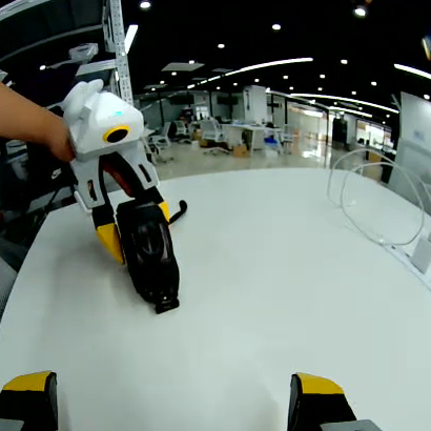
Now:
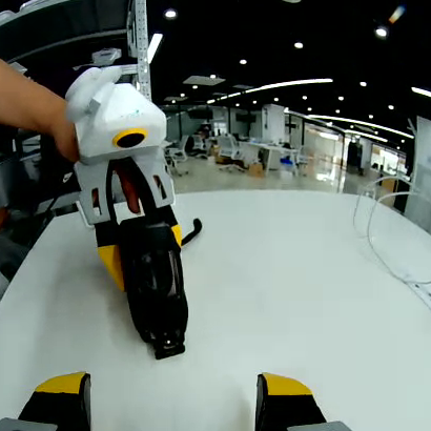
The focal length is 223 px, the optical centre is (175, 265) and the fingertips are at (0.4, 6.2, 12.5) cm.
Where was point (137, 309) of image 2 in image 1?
[136, 275]
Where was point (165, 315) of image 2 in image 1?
[160, 278]
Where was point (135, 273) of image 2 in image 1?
[133, 244]
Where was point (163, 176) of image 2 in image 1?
[146, 164]
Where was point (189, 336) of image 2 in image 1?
[182, 296]
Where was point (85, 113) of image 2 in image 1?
[78, 118]
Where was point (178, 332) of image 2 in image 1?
[172, 290]
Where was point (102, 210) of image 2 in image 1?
[97, 196]
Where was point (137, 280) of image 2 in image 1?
[136, 248]
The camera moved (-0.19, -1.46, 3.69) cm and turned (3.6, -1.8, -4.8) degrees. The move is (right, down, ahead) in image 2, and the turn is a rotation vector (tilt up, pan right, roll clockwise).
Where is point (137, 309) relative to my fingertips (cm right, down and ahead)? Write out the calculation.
Match in image 1: (136, 275)
Lens distortion: small
With the camera's turn undone = (136, 275) rotated by (-3.6, 1.8, 4.8) degrees = (142, 286)
Shift in y = 286 - 309 = -23 px
Pixels from centre = 286 - 265 = 21 px
Depth = (focal length × move down - pixels from centre × move ahead) / shift = (223 × (-1.46) - 21 × 3.69) / (-23) = (-325.58 - 77.49) / (-23) = -403.07 / (-23) = 17.5 cm
Right of the camera ≈ -3.1 cm
Down from the camera ≈ 3.6 cm
From the fingertips = (right, down, depth) - fingertips = (-3.1, 3.6, 17.5) - (0.4, 6.2, 12.5) = (-3.5, -2.6, 5.0) cm
Between the fingers? no
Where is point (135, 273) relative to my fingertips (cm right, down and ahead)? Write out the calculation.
Match in image 1: (133, 244)
Lens distortion: small
With the camera's turn undone = (133, 244) rotated by (-3.6, 1.8, 4.8) degrees = (142, 255)
Shift in y = 255 - 273 = -18 px
Pixels from centre = 255 - 265 = -10 px
Depth = (focal length × move down - pixels from centre × move ahead) / shift = (223 × (-1.46) - (-10) × 3.69) / (-18) = (-325.58 - (-36.9)) / (-18) = -288.68 / (-18) = 16.0 cm
Right of the camera = (x - centre x) × depth / focal length = (135 - 175) × 16.0 / 223 = -2.9 cm
Down from the camera = (y - centre y) × depth / focal length = (273 - 265) × 16.0 / 223 = 0.6 cm
From the fingertips = (right, down, depth) - fingertips = (-2.9, 0.6, 16.0) - (0.4, 6.2, 12.5) = (-3.3, -5.6, 3.5) cm
Between the fingers? no
